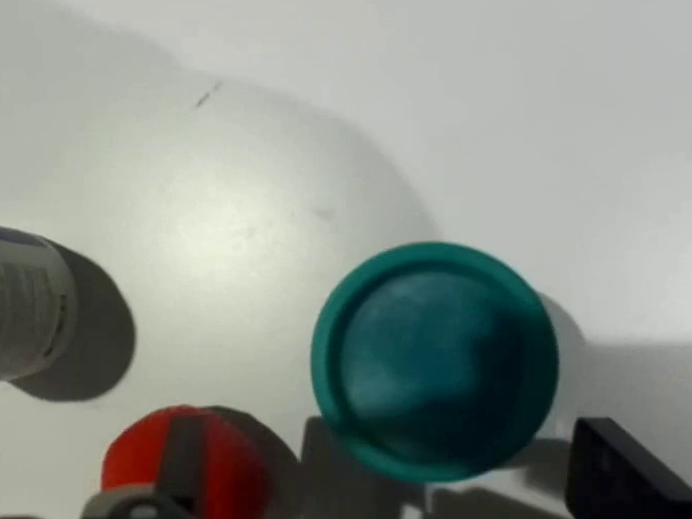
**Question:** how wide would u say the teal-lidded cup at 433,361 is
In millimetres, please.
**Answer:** 51 mm

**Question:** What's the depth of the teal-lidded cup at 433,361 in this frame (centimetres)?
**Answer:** 15.8 cm

